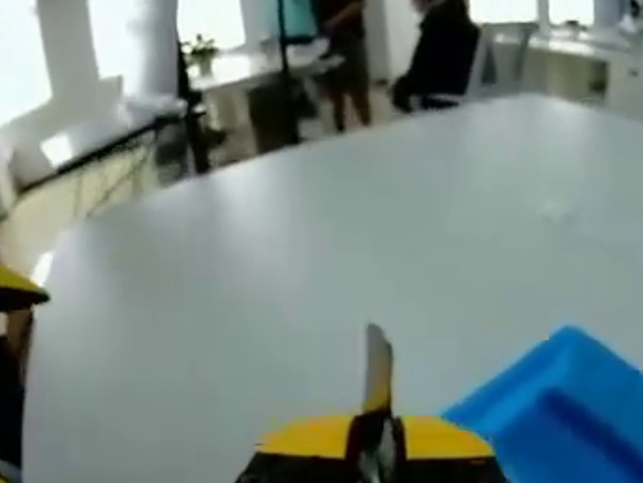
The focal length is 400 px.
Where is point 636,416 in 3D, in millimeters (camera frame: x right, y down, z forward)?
(182, 111, 166)

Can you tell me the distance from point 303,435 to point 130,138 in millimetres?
666

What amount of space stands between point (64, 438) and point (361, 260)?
0.331 meters

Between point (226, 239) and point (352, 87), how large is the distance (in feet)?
7.157

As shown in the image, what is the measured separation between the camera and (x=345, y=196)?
53.2 cm

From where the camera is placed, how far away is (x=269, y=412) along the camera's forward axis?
0.864 ft

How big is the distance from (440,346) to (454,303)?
0.169 feet

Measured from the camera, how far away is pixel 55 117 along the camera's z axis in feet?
11.040

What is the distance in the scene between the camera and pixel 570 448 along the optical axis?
0.189m

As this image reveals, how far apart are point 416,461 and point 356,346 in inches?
9.19

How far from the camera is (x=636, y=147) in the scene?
1.843 ft

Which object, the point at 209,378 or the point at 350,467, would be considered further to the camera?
the point at 209,378

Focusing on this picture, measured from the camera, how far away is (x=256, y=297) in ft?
1.234

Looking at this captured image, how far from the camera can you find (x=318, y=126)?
233.6 cm

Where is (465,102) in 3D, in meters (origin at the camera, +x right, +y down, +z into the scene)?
(0.579, -0.568, 1.478)

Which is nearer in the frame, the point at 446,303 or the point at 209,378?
the point at 209,378

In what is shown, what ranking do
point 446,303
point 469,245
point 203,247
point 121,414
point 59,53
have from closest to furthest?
point 121,414 < point 446,303 < point 469,245 < point 203,247 < point 59,53

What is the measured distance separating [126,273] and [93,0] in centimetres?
406.0

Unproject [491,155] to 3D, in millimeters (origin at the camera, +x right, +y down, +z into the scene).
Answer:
(275, -140, 595)

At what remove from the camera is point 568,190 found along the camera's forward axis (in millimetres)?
462

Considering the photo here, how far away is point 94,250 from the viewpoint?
1.658 ft

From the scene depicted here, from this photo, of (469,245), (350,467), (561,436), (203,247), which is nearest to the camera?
(350,467)

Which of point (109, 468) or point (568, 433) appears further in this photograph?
point (109, 468)
